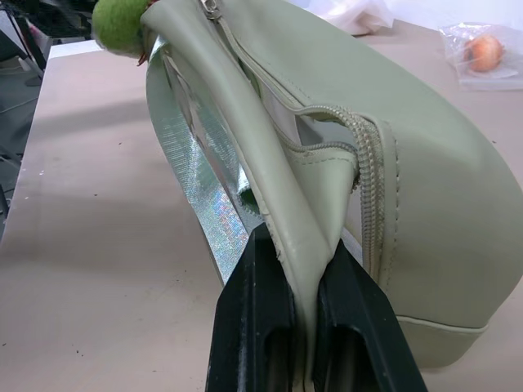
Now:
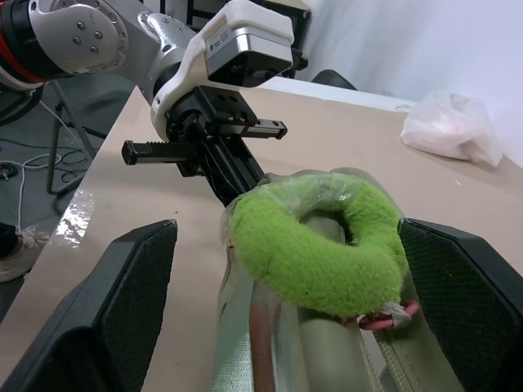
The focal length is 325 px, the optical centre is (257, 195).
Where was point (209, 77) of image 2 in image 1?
out of view
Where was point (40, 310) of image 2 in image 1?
[28, 237]
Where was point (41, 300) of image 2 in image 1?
[26, 232]
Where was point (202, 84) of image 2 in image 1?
out of view
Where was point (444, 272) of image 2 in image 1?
on the gripper
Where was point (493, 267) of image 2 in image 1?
on the gripper
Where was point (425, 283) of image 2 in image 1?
on the gripper
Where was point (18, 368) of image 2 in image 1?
on the gripper
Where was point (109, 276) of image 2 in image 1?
on the gripper
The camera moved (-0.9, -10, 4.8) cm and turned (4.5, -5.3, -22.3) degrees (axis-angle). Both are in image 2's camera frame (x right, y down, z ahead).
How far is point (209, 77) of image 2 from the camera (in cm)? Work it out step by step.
Same point in image 1: out of view, so can't triangulate
Estimated depth ≈ 19.2 cm
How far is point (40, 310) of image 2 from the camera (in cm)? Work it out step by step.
Same point in image 1: (28, 237)
Lens distortion: small
Corrected for the turn = (28, 237) rotated by (-4.5, 5.3, 22.3) degrees = (66, 179)
Parallax in y = 179 − 310 = -131 px
Pixels from centre = 179 − 195 = -16 px
Depth = (focal length × move down − pixels from centre × move ahead) / parallax = (325 × (-10) − (-16) × 4.8) / (-131) = (-3250 − (-76.8)) / (-131) = -3173.2 / (-131) = 24.2 cm
